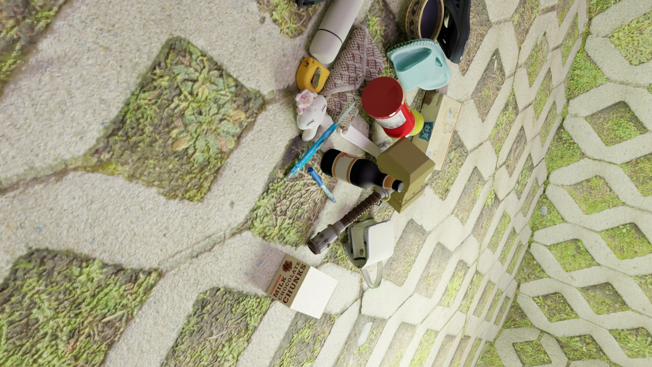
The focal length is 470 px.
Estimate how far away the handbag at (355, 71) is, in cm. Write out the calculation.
Opposite edges: (371, 37), (329, 114)
Physical size across the line of sight ≈ 17.9 cm
Apparent size = √((371 - 329)² + (114 - 37)²) = 88 px
Depth = focal length × physical size / apparent size = 470 × 17.9 / 88 = 95.6 cm
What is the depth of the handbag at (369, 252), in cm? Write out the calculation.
Opposite edges: (369, 219), (370, 288)
Physical size across the line of sight ≈ 17.7 cm
Apparent size = √((370 - 369)² + (288 - 219)²) = 69 px
Depth = focal length × physical size / apparent size = 470 × 17.7 / 69 = 120.6 cm
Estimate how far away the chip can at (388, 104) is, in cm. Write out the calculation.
Opposite edges: (375, 78), (399, 138)
Physical size across the line of sight ≈ 14.2 cm
Apparent size = √((399 - 375)² + (138 - 78)²) = 65 px
Depth = focal length × physical size / apparent size = 470 × 14.2 / 65 = 102.7 cm
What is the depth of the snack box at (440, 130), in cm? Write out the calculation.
Opposite edges: (455, 100), (435, 170)
Physical size across the line of sight ≈ 20.7 cm
Apparent size = √((455 - 435)² + (170 - 100)²) = 73 px
Depth = focal length × physical size / apparent size = 470 × 20.7 / 73 = 133.3 cm
